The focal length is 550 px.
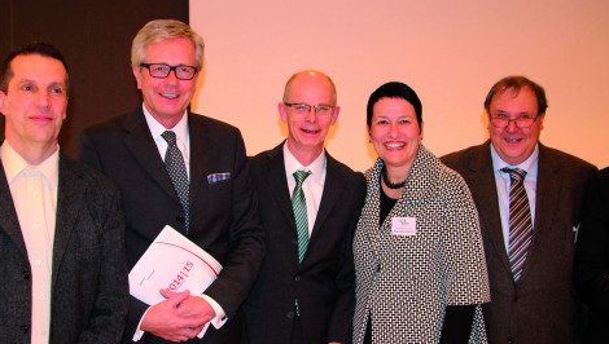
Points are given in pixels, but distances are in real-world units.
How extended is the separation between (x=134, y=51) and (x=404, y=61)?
2.71m

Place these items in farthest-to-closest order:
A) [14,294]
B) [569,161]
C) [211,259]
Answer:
[569,161] > [211,259] > [14,294]

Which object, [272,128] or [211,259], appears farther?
[272,128]

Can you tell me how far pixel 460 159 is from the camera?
2771mm

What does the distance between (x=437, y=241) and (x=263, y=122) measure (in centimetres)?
254

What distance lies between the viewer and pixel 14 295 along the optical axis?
1882mm

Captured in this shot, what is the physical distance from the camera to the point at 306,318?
7.99ft

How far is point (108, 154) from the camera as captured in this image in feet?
7.53

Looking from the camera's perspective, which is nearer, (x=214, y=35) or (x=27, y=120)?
(x=27, y=120)

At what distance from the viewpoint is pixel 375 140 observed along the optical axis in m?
2.45

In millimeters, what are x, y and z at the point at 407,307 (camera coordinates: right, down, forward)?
(424, 557, 2239)

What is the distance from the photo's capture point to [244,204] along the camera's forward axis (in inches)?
95.7

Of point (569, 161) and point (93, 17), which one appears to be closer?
point (569, 161)

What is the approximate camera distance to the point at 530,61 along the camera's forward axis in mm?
4692

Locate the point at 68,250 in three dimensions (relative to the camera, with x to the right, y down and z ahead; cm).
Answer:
(-83, 28, 200)

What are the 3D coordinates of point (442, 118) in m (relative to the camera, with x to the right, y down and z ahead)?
(1.18, -0.46, 4.67)

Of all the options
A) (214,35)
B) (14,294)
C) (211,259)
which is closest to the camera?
(14,294)

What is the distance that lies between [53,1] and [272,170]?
2950 mm

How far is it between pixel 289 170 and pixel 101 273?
3.14ft

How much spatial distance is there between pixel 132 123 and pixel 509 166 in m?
1.76

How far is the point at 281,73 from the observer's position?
453cm

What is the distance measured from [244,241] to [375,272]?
57 cm

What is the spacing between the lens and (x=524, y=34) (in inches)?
184
